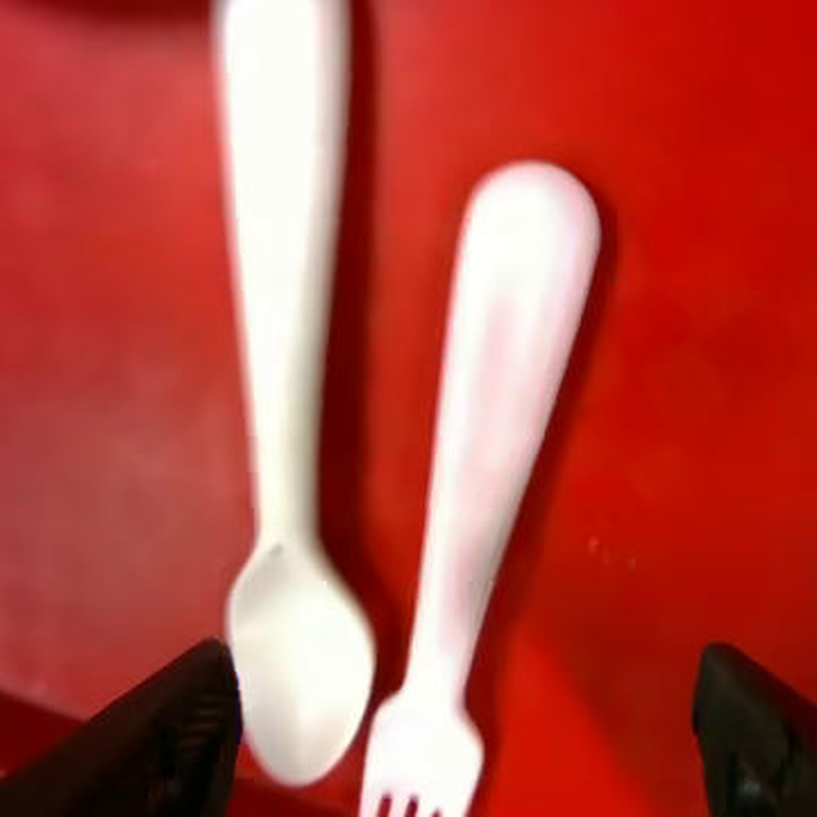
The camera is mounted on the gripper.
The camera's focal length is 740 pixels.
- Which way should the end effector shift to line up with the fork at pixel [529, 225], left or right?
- Right.
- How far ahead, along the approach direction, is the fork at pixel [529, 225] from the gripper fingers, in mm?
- 48 millimeters.
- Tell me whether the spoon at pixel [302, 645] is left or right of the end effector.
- Left.
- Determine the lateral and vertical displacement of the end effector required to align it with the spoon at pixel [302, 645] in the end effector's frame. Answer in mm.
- 34 millimeters to the left and 38 millimeters down.
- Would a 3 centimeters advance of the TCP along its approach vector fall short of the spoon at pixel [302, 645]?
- Yes.
